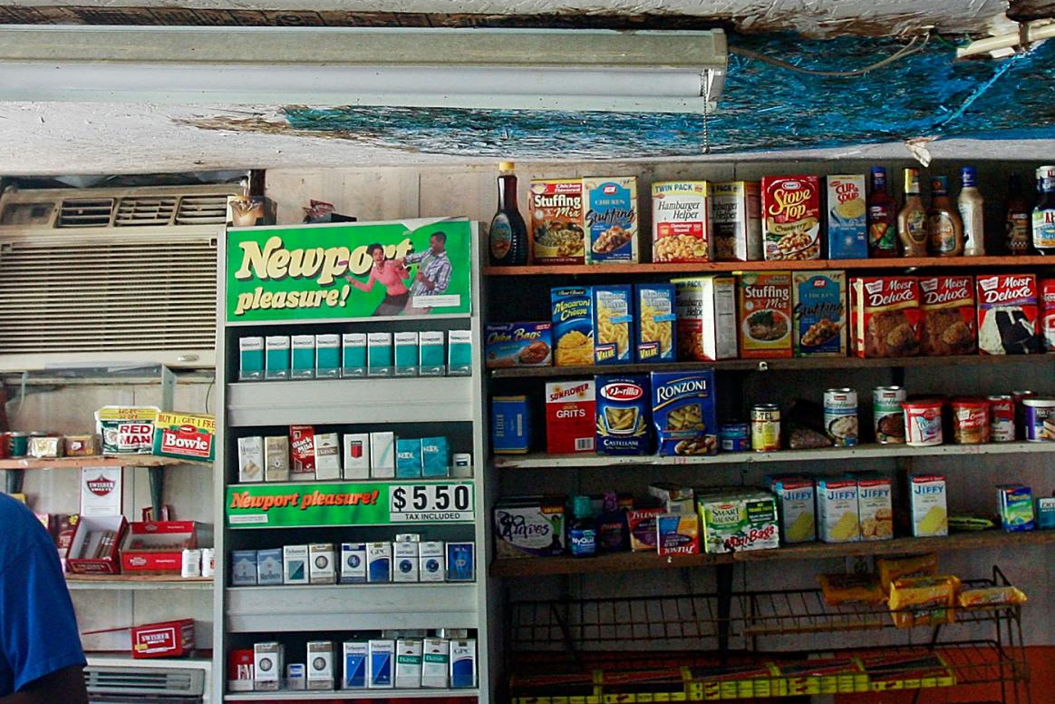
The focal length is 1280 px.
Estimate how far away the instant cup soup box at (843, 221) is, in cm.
460.9
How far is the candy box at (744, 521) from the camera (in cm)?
447.7
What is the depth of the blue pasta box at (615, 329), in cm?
455.9
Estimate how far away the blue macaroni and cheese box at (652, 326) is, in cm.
454.7
